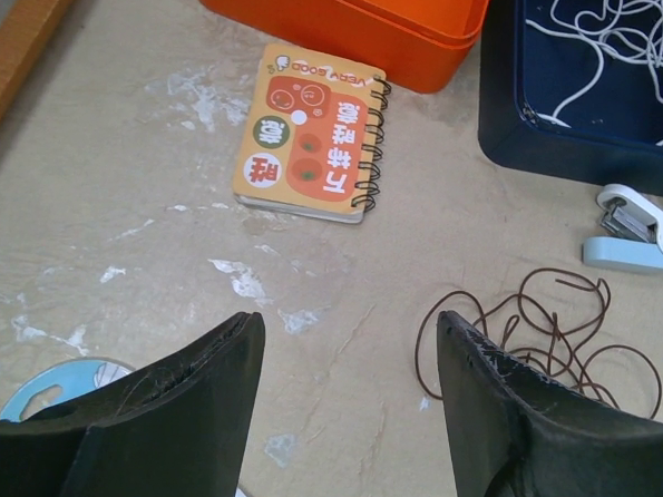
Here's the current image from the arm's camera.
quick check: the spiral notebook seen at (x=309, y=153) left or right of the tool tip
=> Left.
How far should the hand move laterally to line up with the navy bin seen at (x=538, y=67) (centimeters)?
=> Right 13.0 centimeters.
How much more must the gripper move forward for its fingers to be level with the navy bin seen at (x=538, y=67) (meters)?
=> Approximately 0.252 meters.
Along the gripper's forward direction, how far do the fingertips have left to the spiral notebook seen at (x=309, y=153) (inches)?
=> Approximately 6.1 inches.
